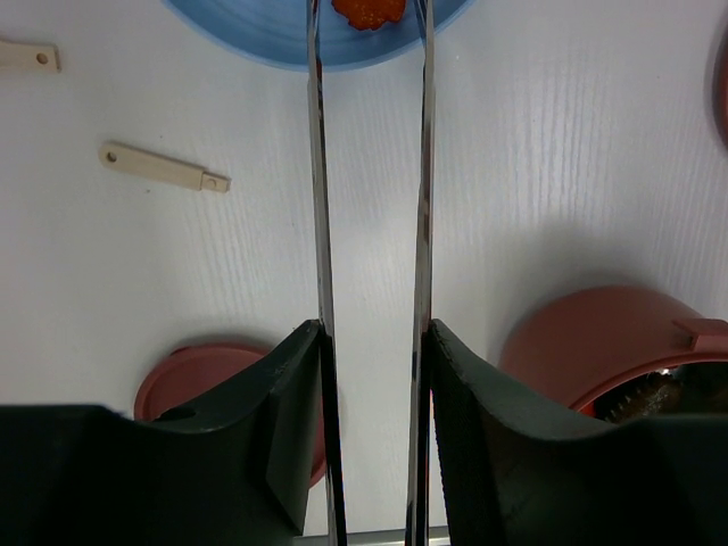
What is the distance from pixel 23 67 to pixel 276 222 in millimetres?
153

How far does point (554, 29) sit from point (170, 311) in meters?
0.281

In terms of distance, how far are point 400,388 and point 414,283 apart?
0.081 metres

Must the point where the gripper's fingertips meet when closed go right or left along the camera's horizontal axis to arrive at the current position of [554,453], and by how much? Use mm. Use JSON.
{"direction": "right", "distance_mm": 18}

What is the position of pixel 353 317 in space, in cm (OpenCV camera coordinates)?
(-1.1, 2.9, 29.4)

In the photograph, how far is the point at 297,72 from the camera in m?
0.237

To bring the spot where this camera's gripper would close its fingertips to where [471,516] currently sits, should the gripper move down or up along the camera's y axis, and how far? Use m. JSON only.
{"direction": "down", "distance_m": 0.024}

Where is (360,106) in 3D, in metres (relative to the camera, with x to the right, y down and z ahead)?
(-0.005, -0.092, 0.243)

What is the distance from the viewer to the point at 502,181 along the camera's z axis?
25.9cm

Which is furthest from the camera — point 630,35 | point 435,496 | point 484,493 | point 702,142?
point 435,496

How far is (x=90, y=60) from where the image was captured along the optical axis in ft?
0.768

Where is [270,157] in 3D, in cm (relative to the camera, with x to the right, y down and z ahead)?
(-5.7, -6.6, 25.4)

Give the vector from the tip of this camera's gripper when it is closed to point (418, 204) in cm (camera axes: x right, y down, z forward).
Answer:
(2.8, -6.0, 11.4)

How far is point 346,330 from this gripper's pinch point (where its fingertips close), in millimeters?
150

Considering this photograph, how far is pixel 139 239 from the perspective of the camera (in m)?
0.273

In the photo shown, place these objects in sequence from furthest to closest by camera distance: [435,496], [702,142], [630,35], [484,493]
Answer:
[435,496] > [702,142] > [630,35] > [484,493]

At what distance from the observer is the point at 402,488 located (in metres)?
0.353

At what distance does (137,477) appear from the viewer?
1.65 inches

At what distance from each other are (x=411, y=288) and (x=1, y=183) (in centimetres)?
25.3

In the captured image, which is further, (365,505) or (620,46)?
(365,505)

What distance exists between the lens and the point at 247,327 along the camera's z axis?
29.6cm

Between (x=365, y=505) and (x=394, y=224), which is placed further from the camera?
(x=365, y=505)

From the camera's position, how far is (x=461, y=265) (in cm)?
27.9

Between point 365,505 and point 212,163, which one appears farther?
point 365,505

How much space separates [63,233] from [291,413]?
25.3 cm

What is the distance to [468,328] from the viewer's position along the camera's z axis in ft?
0.972

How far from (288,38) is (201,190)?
0.099 meters
